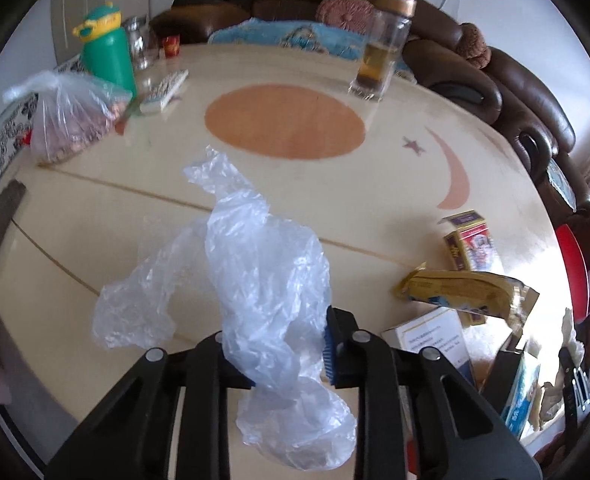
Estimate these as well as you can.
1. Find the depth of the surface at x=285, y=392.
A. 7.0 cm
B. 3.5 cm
A
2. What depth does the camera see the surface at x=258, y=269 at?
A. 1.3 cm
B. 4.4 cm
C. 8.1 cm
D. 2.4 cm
C
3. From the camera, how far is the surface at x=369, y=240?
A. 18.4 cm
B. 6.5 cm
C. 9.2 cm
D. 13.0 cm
A
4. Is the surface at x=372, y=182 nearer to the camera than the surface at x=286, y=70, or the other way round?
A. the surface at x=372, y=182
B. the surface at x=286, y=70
A
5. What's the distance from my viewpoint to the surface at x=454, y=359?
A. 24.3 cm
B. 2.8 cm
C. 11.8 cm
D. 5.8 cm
C
